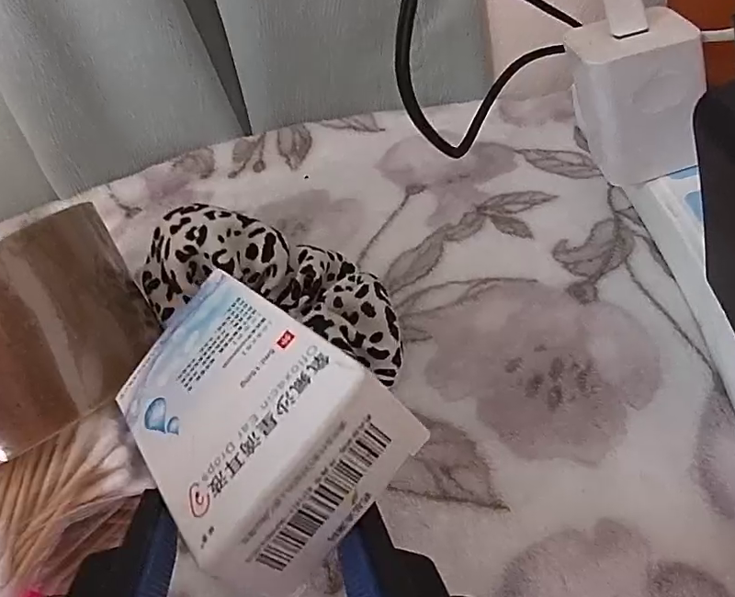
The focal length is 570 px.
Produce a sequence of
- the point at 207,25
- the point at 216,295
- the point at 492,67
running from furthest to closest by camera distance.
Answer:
the point at 492,67
the point at 207,25
the point at 216,295

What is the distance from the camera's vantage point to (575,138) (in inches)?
9.56

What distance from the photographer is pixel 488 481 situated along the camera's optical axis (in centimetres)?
14.2

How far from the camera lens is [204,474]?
9.8cm

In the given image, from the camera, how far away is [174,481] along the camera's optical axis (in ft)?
0.34

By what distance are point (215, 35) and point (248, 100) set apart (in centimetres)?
3.8

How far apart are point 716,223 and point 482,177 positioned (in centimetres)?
12.4

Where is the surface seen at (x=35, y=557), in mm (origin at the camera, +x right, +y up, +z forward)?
(-91, -73, 127)

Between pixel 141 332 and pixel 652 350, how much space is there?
15.6cm

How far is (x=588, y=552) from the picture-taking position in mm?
123

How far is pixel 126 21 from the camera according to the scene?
0.673ft

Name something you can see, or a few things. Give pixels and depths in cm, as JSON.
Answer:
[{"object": "white medicine box", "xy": [268, 444], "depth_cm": 9.3}]

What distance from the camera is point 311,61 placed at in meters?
0.25

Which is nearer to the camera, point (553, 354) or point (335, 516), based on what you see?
point (335, 516)

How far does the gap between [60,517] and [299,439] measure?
0.09 m

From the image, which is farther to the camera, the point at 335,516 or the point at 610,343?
the point at 610,343

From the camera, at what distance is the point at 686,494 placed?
0.417 ft

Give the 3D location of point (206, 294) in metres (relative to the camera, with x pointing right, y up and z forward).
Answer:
(-0.039, 0.001, 0.135)
